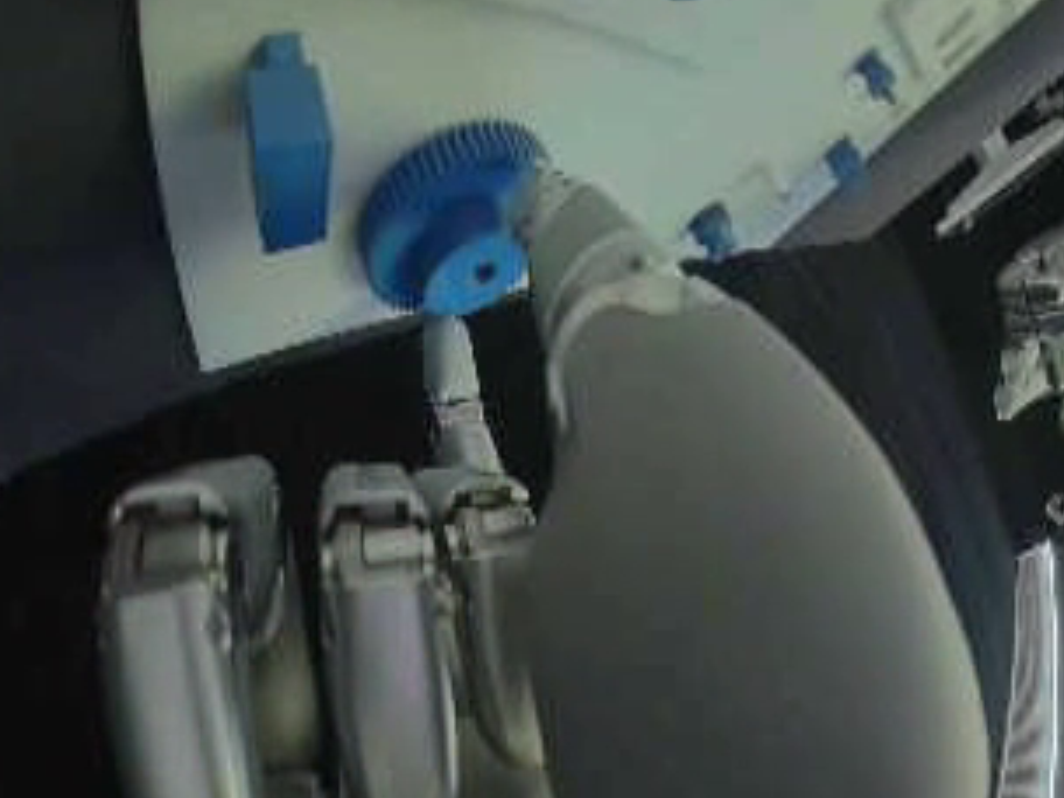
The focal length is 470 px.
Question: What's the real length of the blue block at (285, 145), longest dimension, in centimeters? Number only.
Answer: 3.2

